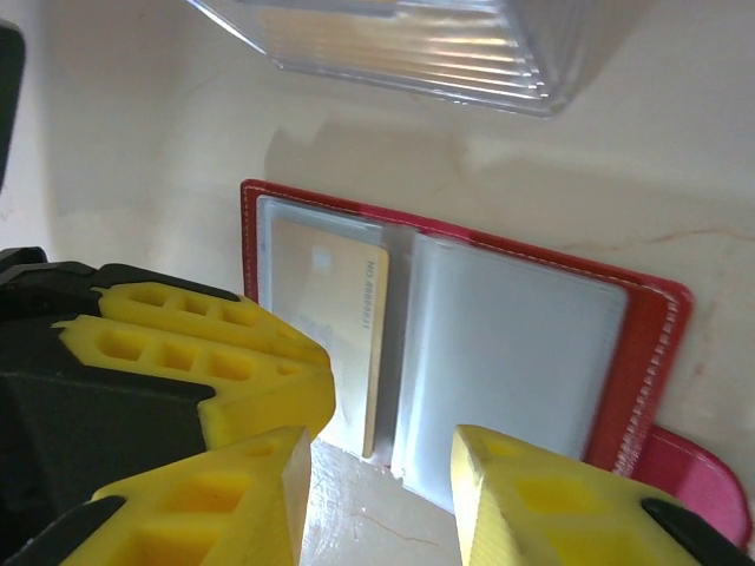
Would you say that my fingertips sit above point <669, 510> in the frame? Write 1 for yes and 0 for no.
1
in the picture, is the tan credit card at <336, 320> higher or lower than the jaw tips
higher
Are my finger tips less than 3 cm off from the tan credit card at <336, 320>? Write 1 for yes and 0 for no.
0
